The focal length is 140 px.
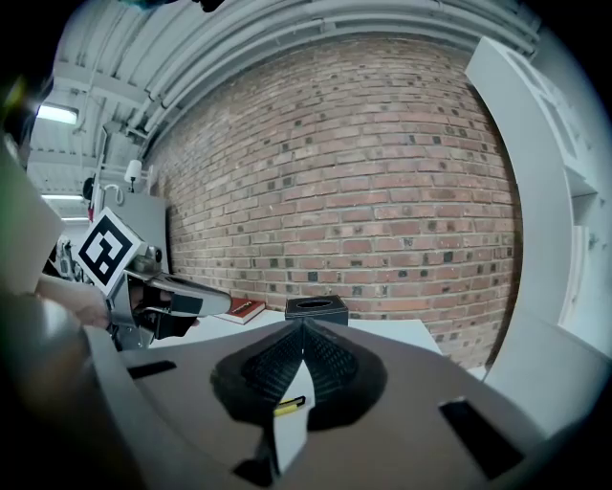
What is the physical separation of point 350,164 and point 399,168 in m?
0.18

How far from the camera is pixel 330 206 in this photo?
21.03 inches

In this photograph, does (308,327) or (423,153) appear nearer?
(308,327)

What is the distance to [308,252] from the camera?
57.3 cm

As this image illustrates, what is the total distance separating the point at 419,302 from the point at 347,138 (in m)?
0.70

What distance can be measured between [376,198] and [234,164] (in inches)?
28.29

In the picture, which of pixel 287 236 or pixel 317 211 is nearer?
pixel 317 211

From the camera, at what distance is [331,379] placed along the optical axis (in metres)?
0.07

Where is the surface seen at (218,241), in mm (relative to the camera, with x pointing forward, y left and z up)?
(729, 488, 24)

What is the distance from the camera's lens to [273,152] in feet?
1.96

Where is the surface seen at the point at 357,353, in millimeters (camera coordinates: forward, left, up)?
(60, -25, -54)

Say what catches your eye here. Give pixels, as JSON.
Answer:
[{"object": "knife", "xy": [289, 407]}]

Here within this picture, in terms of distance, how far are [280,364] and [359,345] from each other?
1.98 inches

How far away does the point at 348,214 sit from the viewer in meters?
0.52

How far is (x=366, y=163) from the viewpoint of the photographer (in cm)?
48.0

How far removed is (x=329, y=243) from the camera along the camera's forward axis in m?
0.55

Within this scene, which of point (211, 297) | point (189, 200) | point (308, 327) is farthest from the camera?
point (189, 200)

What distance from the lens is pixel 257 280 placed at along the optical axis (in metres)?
0.66
